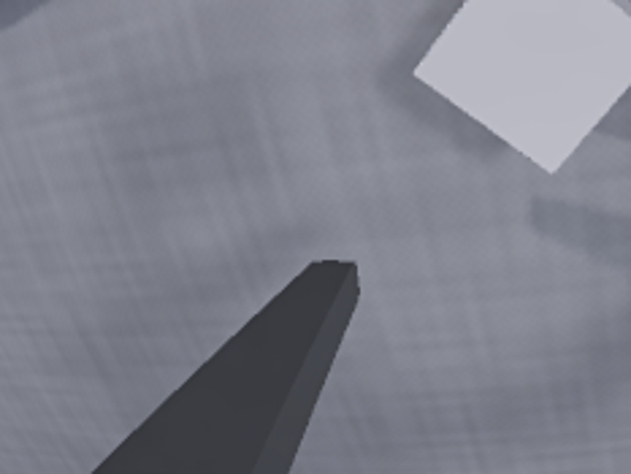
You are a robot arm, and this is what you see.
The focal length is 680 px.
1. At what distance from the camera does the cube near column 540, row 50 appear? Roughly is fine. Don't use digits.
Ten centimetres.
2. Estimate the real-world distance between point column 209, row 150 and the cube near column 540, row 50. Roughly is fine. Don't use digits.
Nine centimetres.
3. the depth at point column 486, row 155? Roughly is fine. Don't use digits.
Fourteen centimetres.
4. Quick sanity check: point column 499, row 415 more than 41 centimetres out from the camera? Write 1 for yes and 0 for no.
0
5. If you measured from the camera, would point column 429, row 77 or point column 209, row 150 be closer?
Point column 429, row 77.
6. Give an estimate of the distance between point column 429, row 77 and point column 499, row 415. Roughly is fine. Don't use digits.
Ten centimetres.
